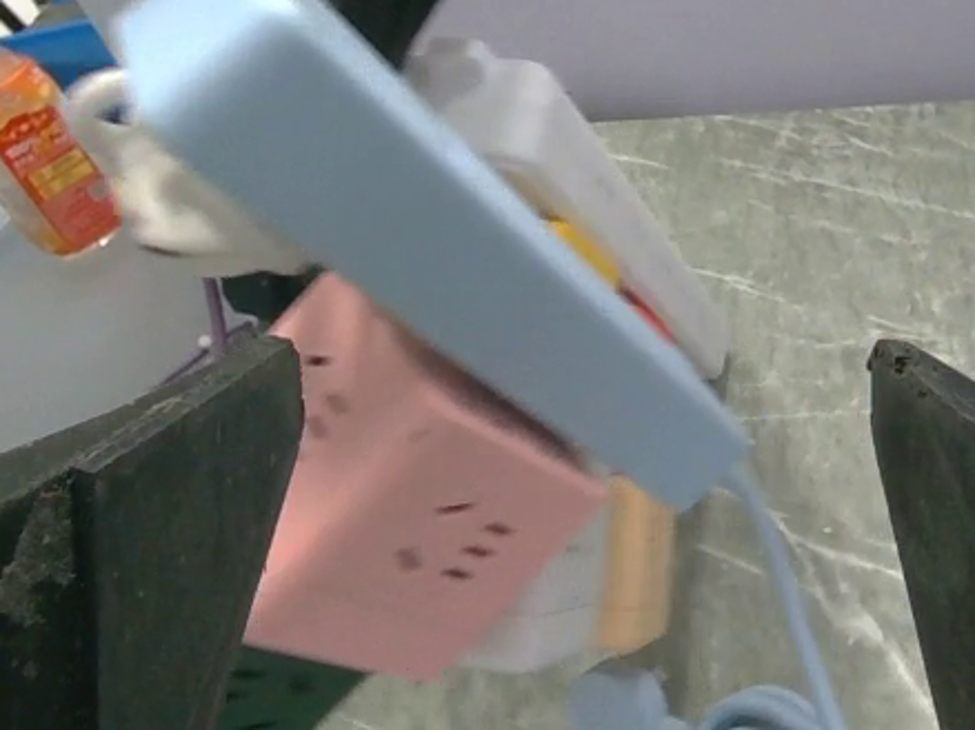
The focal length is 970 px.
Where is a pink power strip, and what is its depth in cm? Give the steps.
Position in the image: (440, 495)
Edge pixels: (264, 650), (467, 377)
Size in pixels = sqrt((467 - 264)**2 + (650 - 377)**2) = 340 px
Physical size ~ 6.5 cm
Distance from the camera = focal length * physical size / size in pixels = 970 * 6.5 / 340 = 18.5 cm
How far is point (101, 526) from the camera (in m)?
0.092
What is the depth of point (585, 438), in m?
0.197
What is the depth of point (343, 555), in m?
0.180
